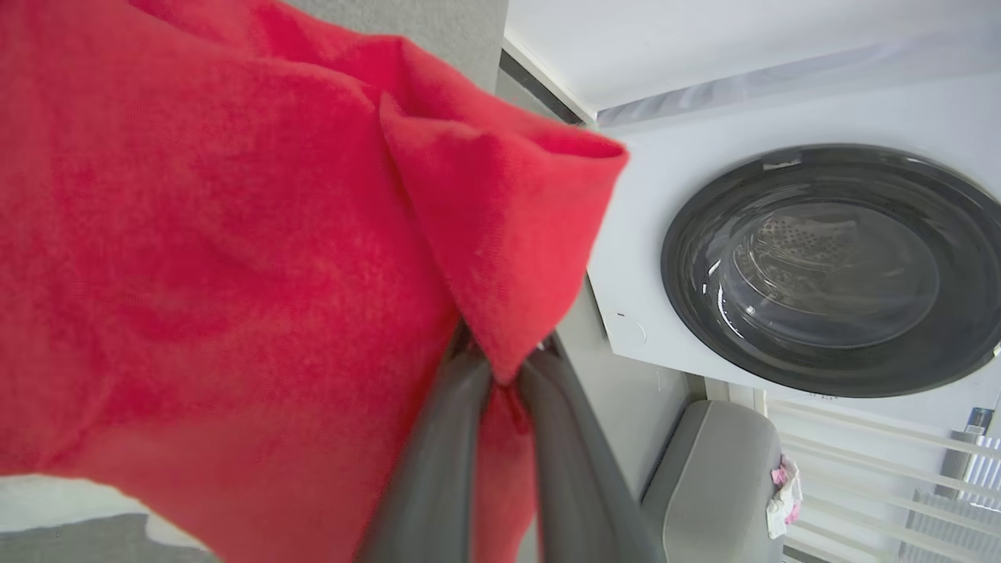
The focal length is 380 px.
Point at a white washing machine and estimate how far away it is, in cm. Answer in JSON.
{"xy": [794, 270], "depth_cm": 61.6}
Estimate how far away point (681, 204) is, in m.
0.657
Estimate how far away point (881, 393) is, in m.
0.567
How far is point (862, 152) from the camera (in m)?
0.488
